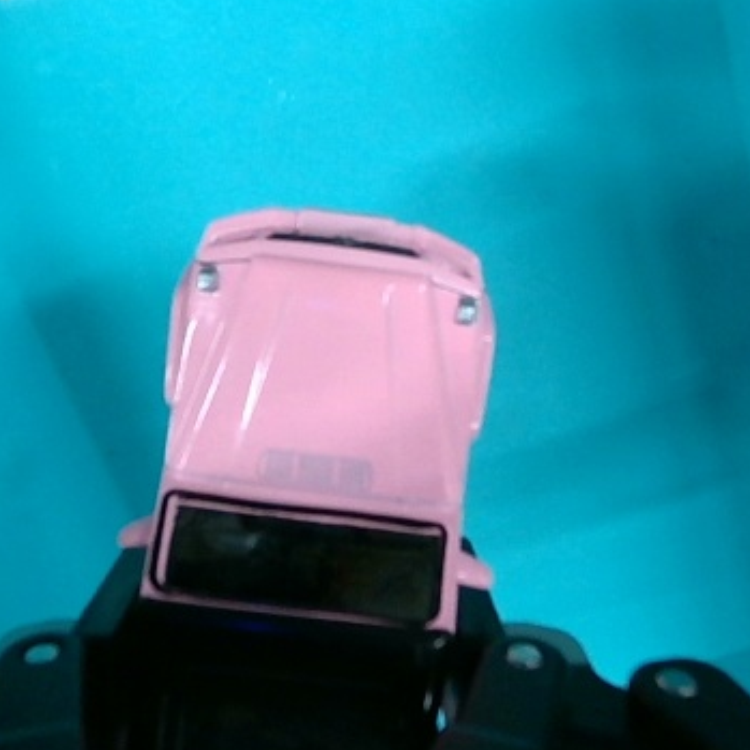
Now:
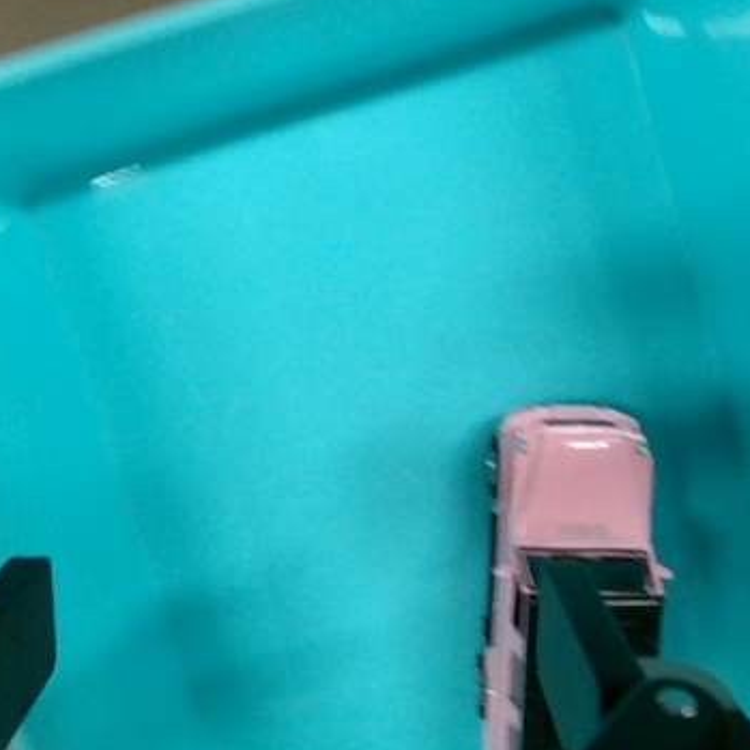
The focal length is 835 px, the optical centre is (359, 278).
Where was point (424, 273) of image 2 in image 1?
[406, 91]
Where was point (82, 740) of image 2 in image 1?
hidden
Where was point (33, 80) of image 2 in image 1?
out of view
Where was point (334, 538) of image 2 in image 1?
hidden
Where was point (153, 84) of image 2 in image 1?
out of view
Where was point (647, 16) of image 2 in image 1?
out of view
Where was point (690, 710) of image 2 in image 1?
on the gripper
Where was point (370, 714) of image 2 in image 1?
hidden
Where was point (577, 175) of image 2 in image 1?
out of view
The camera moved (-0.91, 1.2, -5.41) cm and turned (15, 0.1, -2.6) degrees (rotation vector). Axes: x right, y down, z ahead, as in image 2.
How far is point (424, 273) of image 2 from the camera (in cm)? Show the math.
Match in image 1: (406, 91)
Lens distortion: small
Without the rotation = (406, 91) rotated by (-15, -0.1, 2.6) degrees = (407, 315)
Parallax in y = 315 - 273 = 42 px
Pixels from centre = 315 - 278 = 37 px
Depth = (focal length * move down - pixels from centre * move ahead) / parallax = (835 * 1.2 - 37 * (-5.41)) / 42 = (1002 - (-200.17)) / 42 = 1202.17 / 42 = 28.6 cm
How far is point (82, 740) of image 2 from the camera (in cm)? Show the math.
Match in image 1: hidden, so can't triangulate
Estimated depth ≈ 23.2 cm
